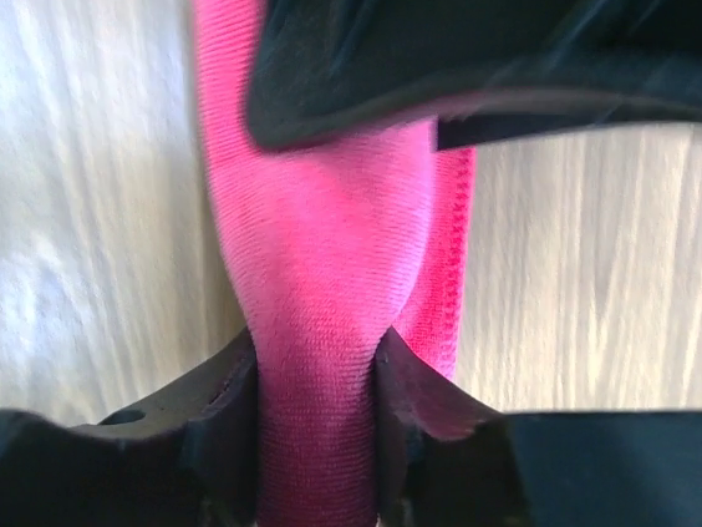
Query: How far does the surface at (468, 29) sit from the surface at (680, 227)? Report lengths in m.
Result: 0.197 m.
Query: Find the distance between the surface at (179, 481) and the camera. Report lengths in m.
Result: 0.064 m.
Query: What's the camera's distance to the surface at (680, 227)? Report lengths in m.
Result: 0.219 m.
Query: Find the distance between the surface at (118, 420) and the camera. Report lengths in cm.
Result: 7.2 cm.
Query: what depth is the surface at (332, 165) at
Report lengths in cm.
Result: 10.3 cm.
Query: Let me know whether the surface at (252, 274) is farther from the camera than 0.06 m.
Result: Yes.
